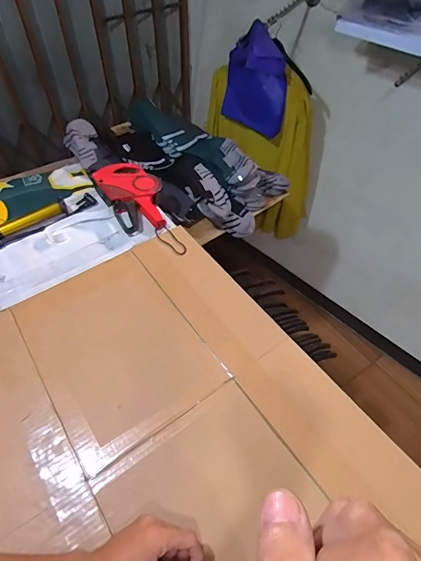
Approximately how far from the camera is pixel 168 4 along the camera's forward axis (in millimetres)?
1849

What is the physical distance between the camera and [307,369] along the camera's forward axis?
2.018 ft

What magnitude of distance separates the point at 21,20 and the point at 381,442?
2.063 m

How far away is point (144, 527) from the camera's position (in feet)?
1.463

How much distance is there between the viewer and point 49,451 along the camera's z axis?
55.0cm

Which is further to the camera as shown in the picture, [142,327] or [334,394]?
[142,327]

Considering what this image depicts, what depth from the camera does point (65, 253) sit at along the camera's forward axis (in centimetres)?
81.3

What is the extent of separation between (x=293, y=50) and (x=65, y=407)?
158.1cm

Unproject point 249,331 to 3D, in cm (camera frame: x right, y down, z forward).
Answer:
(6.8, 9.0, 66.3)

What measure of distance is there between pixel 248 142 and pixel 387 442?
1.275m

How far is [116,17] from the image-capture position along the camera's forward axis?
1.823 metres

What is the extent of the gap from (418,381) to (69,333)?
1.573 meters

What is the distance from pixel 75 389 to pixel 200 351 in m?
0.211

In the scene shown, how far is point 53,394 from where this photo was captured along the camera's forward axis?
1.987ft

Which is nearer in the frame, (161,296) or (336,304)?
(161,296)

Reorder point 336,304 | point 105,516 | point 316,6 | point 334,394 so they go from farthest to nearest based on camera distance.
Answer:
point 336,304
point 316,6
point 334,394
point 105,516

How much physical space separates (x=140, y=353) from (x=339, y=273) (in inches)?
56.06

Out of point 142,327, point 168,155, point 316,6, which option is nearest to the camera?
point 142,327

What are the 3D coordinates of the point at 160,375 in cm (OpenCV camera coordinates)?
(-8.2, 15.7, 62.4)

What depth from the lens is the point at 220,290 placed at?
718 mm

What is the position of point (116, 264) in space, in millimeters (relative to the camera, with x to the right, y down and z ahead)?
(-191, -32, 771)

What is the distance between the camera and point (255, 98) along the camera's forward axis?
1406 mm

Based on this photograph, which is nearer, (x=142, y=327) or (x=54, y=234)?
(x=142, y=327)
